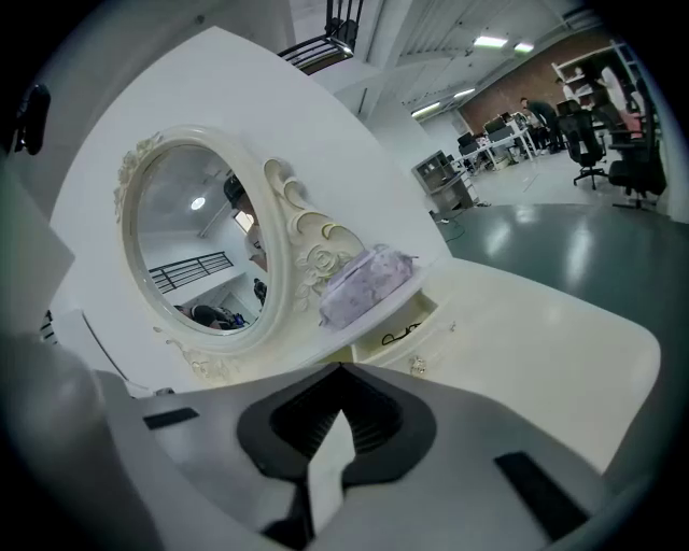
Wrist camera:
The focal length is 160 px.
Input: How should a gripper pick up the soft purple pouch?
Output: Grip it gently around the middle
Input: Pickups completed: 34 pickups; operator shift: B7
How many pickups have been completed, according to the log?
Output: 34 pickups
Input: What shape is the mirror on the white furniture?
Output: The mirror is a rounded oval.
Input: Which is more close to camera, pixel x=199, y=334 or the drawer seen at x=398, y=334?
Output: The drawer seen at x=398, y=334.
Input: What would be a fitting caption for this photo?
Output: A gripper faces an ornate white dressing table in a busy workspace.
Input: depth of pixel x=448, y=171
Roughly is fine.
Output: 2684 millimeters.
